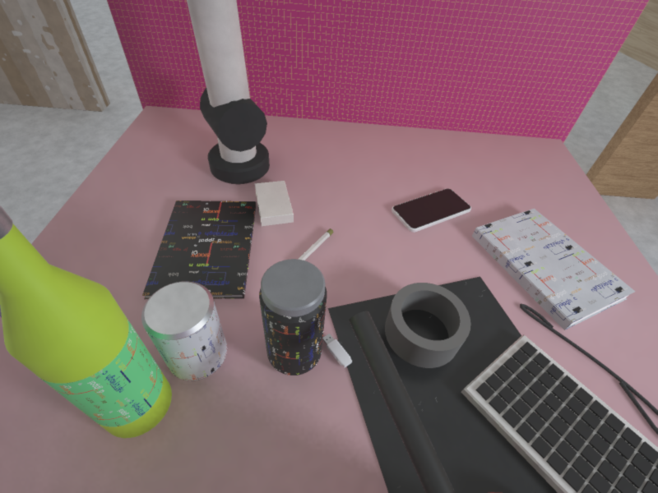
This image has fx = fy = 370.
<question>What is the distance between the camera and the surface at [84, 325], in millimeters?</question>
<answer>273 mm</answer>
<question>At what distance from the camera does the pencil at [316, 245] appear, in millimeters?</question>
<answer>601 mm</answer>
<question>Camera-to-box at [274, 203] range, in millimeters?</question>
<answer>648 mm</answer>
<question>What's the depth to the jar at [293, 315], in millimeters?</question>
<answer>357 mm</answer>
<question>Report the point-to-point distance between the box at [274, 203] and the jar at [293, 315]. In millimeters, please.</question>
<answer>331 mm</answer>
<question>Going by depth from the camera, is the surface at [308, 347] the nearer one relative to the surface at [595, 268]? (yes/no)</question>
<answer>yes</answer>
